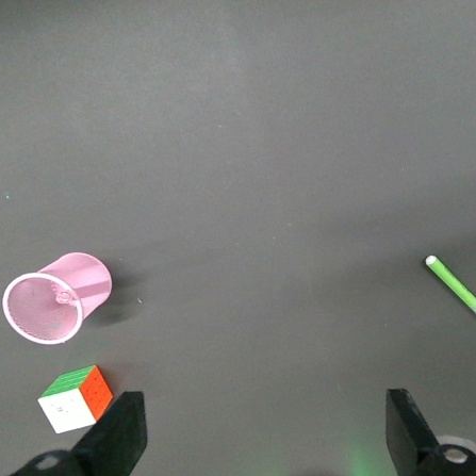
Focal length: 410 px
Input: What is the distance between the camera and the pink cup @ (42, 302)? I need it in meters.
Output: 0.526m
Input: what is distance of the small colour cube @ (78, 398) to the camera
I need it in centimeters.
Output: 54.5cm
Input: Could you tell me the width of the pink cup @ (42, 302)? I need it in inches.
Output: 3.2in
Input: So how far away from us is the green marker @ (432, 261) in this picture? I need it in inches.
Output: 21.7in
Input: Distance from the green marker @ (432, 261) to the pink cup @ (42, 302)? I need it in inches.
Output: 20.2in
